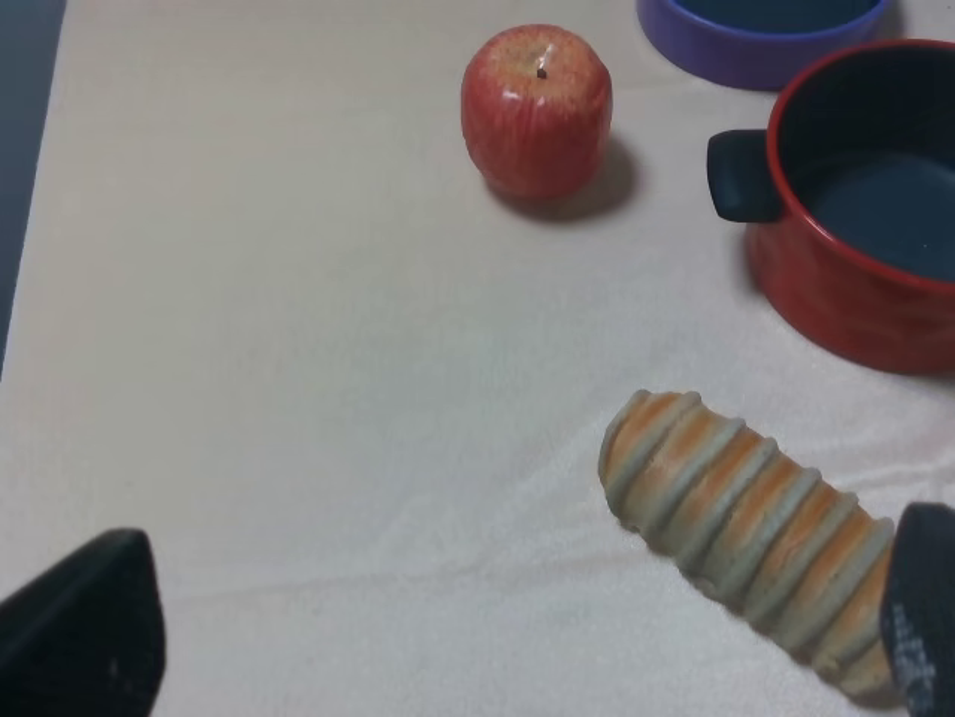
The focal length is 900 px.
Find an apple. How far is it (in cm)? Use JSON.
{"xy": [537, 112], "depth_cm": 42.1}
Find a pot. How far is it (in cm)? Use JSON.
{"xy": [858, 217], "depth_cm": 46.2}
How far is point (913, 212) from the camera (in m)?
0.46
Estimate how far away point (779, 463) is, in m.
0.35
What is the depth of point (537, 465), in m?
0.40
